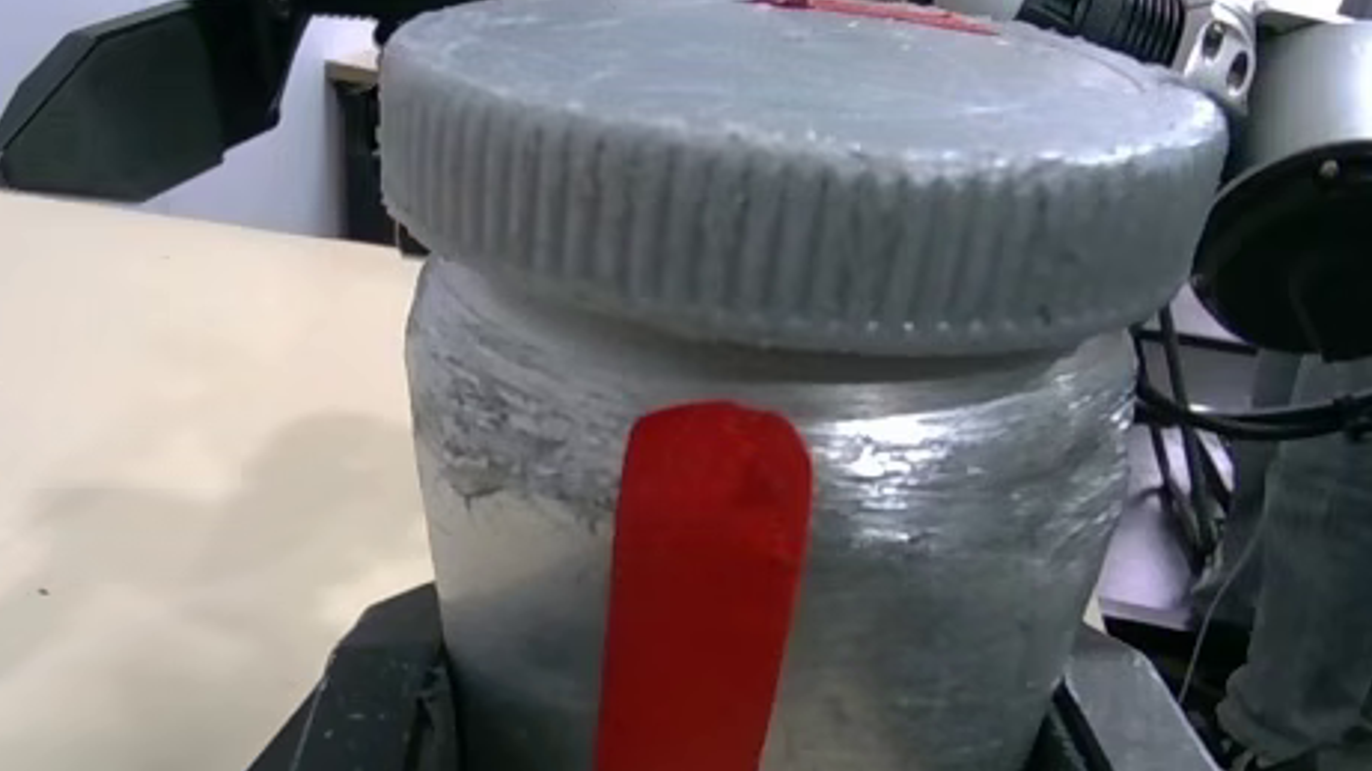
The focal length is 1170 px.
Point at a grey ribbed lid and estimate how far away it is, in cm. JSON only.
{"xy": [712, 165], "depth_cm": 5.5}
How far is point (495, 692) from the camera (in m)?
0.070
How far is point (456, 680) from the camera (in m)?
0.075
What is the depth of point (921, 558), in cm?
6.1
